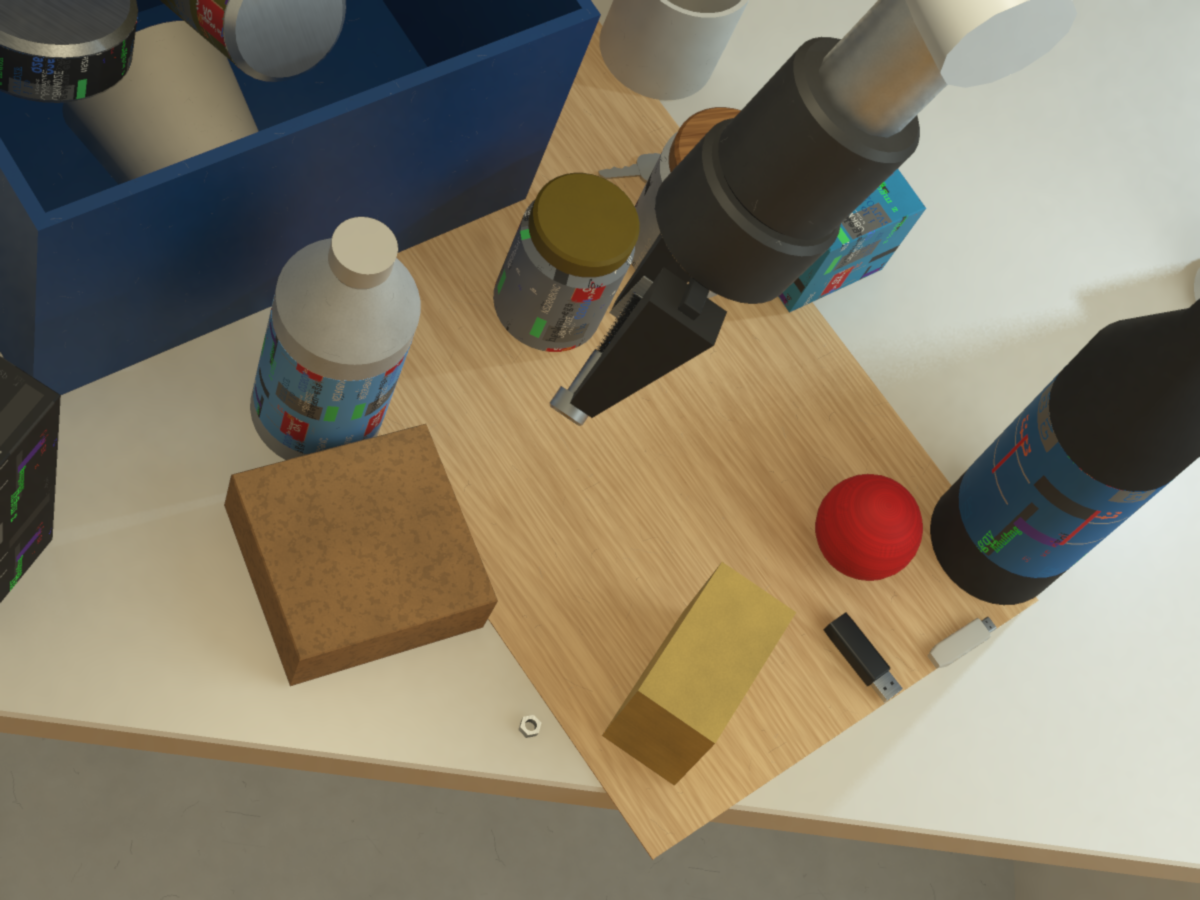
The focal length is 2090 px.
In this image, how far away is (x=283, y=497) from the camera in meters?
1.020

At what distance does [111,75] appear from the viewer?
1010 millimetres

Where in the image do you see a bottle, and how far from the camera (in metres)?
(334, 341), 0.967 metres

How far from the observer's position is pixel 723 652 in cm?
100.9

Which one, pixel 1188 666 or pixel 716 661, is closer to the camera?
pixel 716 661

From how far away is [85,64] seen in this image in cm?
99.1

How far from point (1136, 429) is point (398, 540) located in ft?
1.168

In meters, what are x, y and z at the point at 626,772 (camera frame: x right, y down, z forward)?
(0.013, 0.161, 1.044)

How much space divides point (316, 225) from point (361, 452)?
0.117 metres

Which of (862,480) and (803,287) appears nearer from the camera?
(862,480)

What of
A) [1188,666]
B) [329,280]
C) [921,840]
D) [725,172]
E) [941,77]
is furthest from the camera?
[1188,666]

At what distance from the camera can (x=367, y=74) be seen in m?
1.184

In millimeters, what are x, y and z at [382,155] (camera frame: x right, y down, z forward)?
(-107, -145, 1027)

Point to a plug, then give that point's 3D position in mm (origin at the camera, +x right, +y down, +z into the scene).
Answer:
(961, 642), at (193, 103, 1116)

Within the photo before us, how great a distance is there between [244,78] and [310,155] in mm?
200

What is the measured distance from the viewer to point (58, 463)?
3.413ft

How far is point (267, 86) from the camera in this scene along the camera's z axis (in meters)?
1.163

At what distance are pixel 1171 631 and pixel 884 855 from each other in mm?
616

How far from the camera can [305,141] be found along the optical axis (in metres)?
0.969
